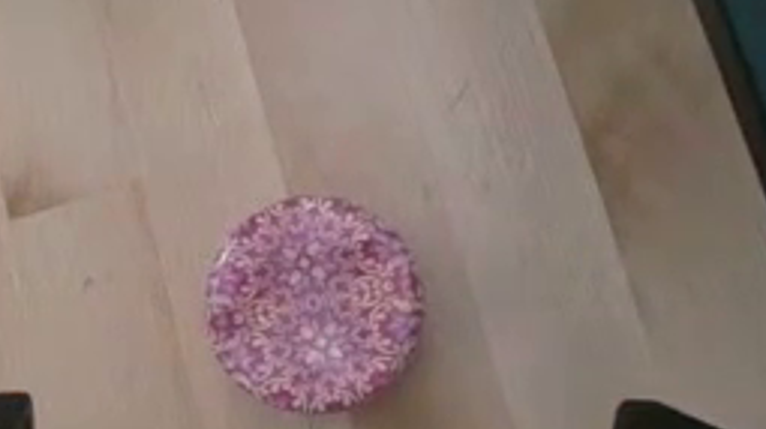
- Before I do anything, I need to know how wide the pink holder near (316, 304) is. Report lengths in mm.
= 60
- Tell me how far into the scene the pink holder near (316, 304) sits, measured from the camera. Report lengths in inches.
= 10.8
